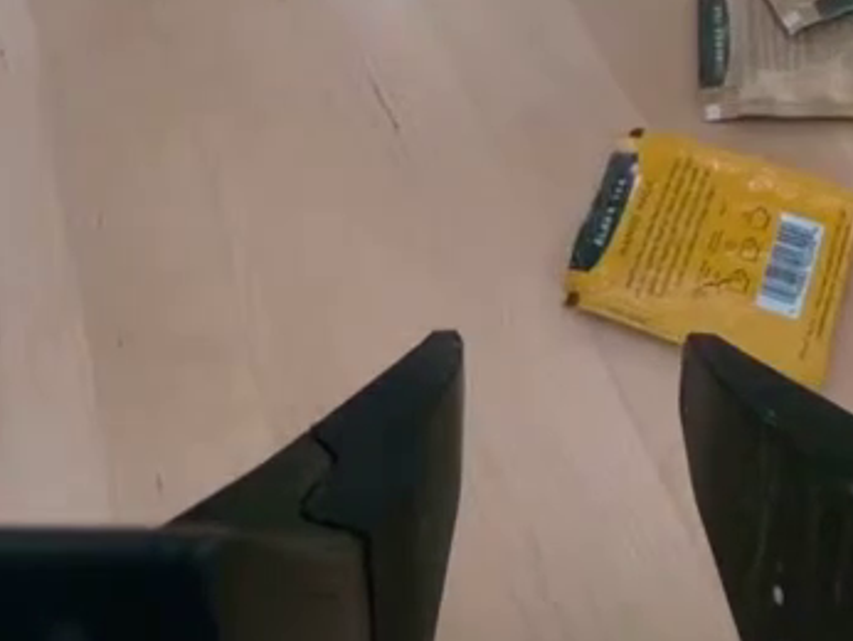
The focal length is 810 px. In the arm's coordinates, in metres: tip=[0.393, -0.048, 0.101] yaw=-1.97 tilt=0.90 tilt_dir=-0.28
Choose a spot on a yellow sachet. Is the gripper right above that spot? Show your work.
Yellow sachet: at (716, 235)
Where the gripper would land: (597, 544)
Error right in the picture: about 0.039 m
Error up in the picture: about 0.084 m
Picture right, in the arm's axes = (cos(yaw), sin(yaw)) = (cos(-1.97), sin(-1.97)) = (-0.389, -0.921)
Picture up, in the arm's axes = (-sin(yaw), cos(yaw)) = (0.921, -0.389)
Move = error right * picture right + error up * picture up = 0.039 * (-0.389, -0.921) + 0.084 * (0.921, -0.389) = (0.062, -0.069) m
Target = tip + move = (0.393, -0.048) + (0.062, -0.069) = (0.455, -0.117) m
Distance to move = sqrt(0.062^2 + (-0.069)^2) = 0.093 m
Lined up (within 0.02 m)? 0.093 >= 0.02, so no
